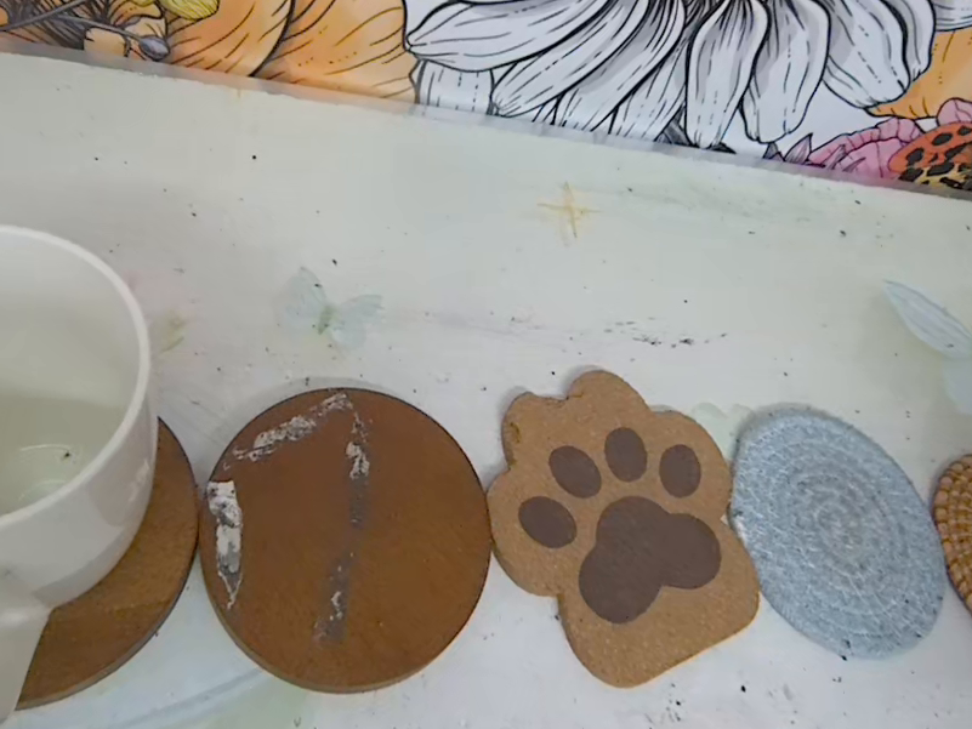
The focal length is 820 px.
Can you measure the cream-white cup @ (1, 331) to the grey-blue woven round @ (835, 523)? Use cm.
33.5
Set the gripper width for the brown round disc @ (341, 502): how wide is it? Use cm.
10.7
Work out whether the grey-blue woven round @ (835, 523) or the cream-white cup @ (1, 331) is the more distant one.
grey-blue woven round
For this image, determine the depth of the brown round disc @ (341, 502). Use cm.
31.2
